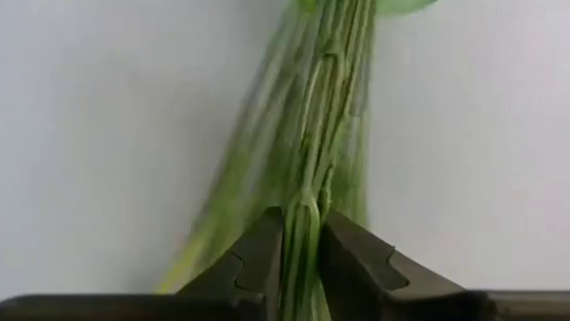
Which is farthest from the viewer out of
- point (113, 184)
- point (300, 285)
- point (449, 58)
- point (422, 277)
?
point (113, 184)

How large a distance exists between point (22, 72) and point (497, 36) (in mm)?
224

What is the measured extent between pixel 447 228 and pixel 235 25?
134 mm

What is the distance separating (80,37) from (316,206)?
14.4cm

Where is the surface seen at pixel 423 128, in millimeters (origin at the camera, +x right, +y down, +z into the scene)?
(61, -14, 154)

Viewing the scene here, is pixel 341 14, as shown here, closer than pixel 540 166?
Yes

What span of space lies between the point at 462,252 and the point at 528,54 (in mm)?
90

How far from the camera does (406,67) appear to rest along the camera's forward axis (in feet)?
0.492

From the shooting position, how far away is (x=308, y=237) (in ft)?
0.338

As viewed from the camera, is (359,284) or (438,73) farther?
(438,73)

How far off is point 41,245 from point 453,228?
0.220 m

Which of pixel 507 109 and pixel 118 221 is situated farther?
pixel 118 221

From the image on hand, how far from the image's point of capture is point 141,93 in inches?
6.55

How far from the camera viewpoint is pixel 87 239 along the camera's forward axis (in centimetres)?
18.6

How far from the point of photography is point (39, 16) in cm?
16.5

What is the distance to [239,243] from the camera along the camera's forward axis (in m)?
0.078

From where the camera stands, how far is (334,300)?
89 millimetres

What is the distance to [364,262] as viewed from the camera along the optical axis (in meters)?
0.071

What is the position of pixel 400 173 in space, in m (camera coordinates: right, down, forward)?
(0.052, 0.006, 0.158)

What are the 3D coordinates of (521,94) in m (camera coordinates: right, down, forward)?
(0.099, -0.028, 0.146)

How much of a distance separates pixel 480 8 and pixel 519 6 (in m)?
0.015

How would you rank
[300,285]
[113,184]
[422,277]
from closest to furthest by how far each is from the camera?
[422,277], [300,285], [113,184]

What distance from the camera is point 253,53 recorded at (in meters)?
0.156
